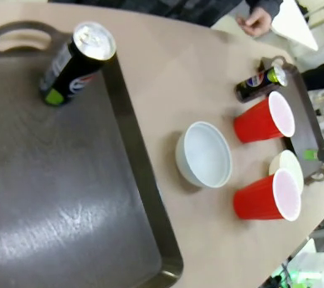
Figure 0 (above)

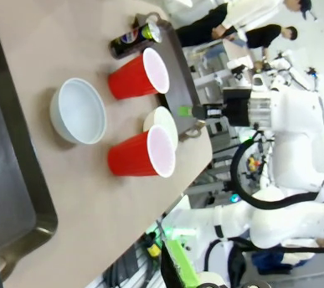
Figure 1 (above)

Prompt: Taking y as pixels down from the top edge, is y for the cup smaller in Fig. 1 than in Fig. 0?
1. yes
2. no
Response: 1

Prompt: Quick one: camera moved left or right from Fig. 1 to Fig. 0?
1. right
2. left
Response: 2

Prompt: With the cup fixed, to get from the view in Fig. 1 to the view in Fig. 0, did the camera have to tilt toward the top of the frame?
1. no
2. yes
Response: 2

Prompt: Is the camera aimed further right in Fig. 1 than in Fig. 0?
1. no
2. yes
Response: 2

